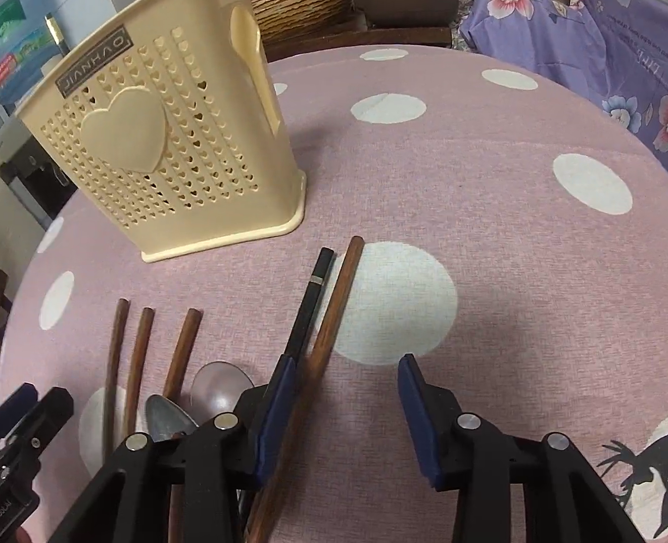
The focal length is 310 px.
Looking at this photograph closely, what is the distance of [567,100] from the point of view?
0.232 meters

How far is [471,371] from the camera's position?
4.65 inches

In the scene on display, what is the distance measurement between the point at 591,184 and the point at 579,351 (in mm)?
135

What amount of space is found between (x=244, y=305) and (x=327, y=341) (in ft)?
0.181

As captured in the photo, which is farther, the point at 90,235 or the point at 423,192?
the point at 90,235

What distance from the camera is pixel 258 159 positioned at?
0.479 feet

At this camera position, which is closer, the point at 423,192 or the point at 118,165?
the point at 118,165

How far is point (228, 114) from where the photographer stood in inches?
4.77

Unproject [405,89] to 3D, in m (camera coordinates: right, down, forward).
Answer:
(0.072, -0.191, 0.279)

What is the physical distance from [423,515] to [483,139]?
24.4cm

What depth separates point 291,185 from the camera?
0.182 m

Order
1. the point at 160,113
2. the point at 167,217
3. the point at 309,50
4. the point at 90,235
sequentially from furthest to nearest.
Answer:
the point at 309,50, the point at 90,235, the point at 167,217, the point at 160,113

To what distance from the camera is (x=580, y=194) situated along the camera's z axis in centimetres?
15.8

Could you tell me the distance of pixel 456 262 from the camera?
0.494ft

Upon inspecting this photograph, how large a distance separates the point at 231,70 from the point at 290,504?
182mm

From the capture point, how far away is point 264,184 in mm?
160

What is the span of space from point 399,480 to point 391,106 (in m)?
0.287

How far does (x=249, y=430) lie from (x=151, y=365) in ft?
0.391

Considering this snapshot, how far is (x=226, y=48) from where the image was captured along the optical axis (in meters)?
0.097

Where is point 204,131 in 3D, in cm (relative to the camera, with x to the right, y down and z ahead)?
(-6.1, -6.6, 12.7)

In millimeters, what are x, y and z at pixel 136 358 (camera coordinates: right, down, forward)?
(-120, 50, 154)

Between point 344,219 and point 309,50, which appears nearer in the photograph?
point 344,219

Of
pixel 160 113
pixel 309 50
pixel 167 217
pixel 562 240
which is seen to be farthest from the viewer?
pixel 309 50
